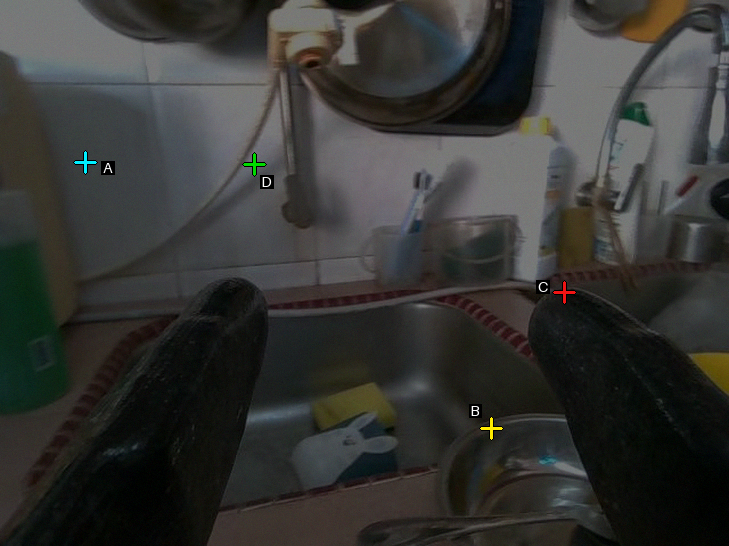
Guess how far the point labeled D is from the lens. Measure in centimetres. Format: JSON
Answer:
{"answer_cm": 60.8}
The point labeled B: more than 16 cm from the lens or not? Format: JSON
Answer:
{"answer": true}
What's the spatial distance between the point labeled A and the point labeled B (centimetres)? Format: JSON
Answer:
{"answer_cm": 54.9}
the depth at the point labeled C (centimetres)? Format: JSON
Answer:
{"answer_cm": 9.7}
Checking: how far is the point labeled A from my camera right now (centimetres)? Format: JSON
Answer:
{"answer_cm": 55.7}
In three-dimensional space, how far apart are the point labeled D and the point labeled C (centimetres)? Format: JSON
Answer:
{"answer_cm": 56.3}
